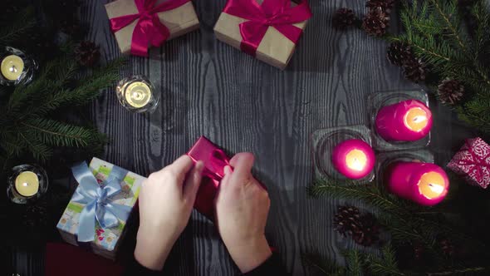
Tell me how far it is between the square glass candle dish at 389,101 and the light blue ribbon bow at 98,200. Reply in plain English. The distance separating the square glass candle dish at 389,101 and the light blue ribbon bow at 98,200 is roughly 0.469m.
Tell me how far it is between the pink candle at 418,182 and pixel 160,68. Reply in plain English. The distance separating the pink candle at 418,182 and pixel 160,68 is roughly 0.419m.
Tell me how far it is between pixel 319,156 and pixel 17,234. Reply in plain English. The distance separating pixel 319,156 and pixel 17,234 is roughly 0.459m.
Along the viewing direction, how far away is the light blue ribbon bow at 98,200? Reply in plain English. In camera coordinates, the light blue ribbon bow at 98,200 has a depth of 0.757m.
